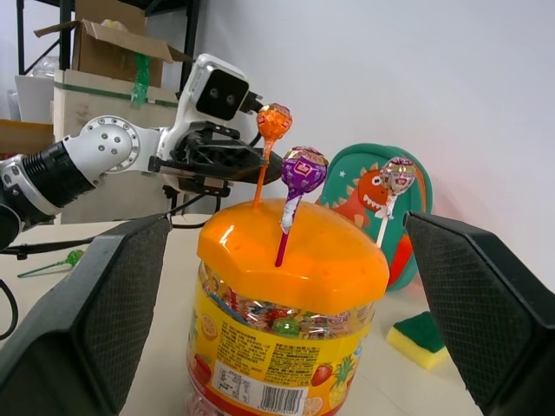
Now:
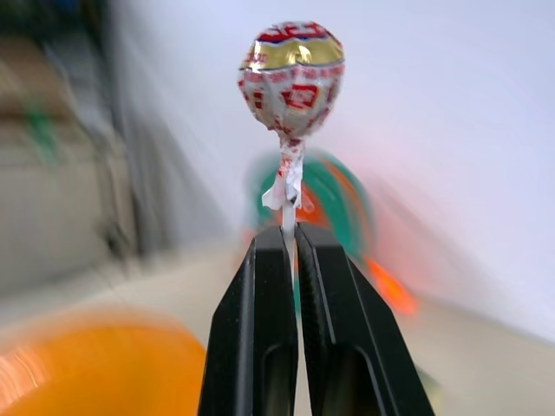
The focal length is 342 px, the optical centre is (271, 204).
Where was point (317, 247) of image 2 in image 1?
on the gripper
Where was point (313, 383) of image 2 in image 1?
on the gripper
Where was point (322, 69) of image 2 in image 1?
moved
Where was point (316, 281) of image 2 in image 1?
on the gripper
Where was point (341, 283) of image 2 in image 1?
on the gripper
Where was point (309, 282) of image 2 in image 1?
on the gripper
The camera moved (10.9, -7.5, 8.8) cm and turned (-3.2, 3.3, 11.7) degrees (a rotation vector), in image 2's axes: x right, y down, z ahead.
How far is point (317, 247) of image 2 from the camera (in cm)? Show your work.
Same point in image 1: it moves with the camera, so can't triangulate
Depth by eye ≈ 7.7 cm
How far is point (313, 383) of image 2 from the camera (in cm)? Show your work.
Same point in image 1: it moves with the camera, so can't triangulate
Depth by eye ≈ 6.7 cm
